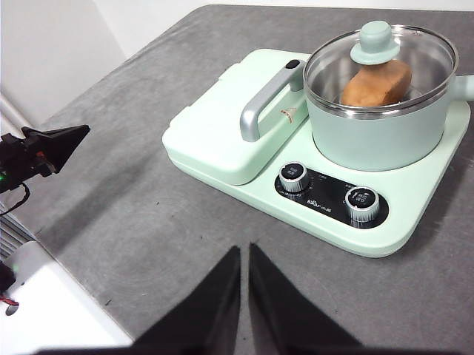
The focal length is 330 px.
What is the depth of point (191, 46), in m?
0.874
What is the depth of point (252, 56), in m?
0.568
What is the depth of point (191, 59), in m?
0.824
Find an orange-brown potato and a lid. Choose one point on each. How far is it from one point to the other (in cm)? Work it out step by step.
Orange-brown potato: at (381, 84), depth ≈ 35.8 cm
Lid: at (430, 55), depth ≈ 36.5 cm
Gap across the image ≈ 6.7 cm
Depth gap = 36.5 - 35.8 = 0.7 cm
Straight-line distance = √(gap across the image² + depth gap²) = √(6.7² + 0.7²) = 6.7 cm
